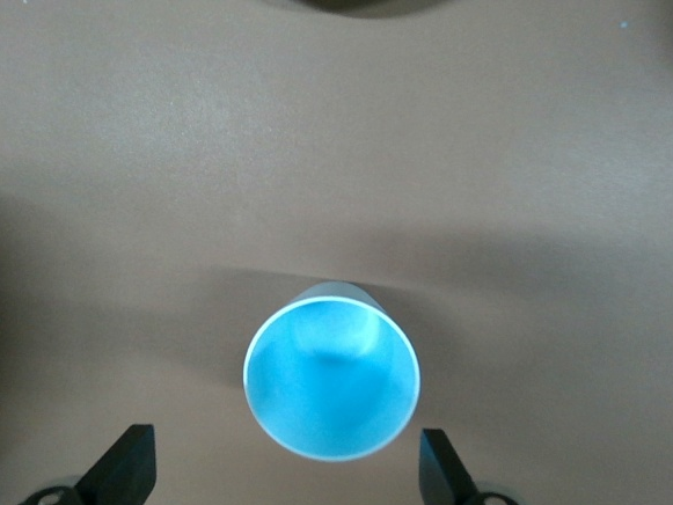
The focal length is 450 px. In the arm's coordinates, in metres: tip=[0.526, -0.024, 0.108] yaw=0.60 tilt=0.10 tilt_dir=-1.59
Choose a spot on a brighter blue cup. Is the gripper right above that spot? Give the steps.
Brighter blue cup: at (331, 379)
Where the gripper would land: (310, 350)
Gap right in the picture ≈ 0.013 m
Gap up in the picture ≈ -0.015 m
Picture right, in the arm's axes = (cos(yaw), sin(yaw)) = (cos(0.60), sin(0.60)) = (0.825, 0.565)
Picture up, in the arm's axes = (-sin(yaw), cos(yaw)) = (-0.565, 0.825)
Move = gap right * picture right + gap up * picture up = 0.013 * (0.825, 0.565) + (-0.015) * (-0.565, 0.825) = (0.019, -0.005) m
Target = tip + move = (0.526, -0.024) + (0.019, -0.005) = (0.545, -0.029) m
Length of the move = sqrt(0.019^2 + (-0.005)^2) = 0.01965 m
Lined up (within 0.02 m)? 0.01965 < 0.02, so yes
